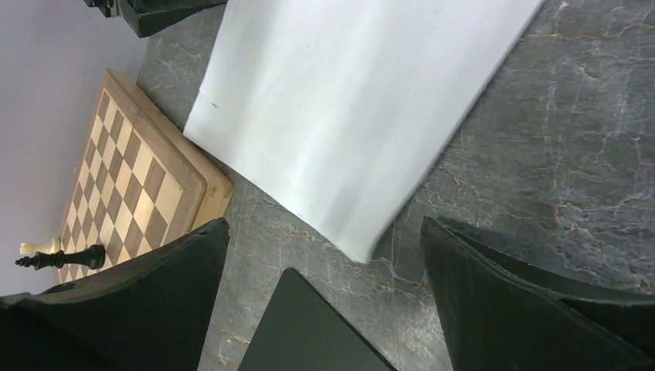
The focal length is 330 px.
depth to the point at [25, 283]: 0.478 meters
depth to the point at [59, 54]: 0.385 meters
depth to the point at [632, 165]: 0.111 meters
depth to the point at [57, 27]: 0.374 meters
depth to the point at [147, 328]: 0.083 meters
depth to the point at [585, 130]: 0.120 meters
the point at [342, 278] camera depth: 0.180 meters
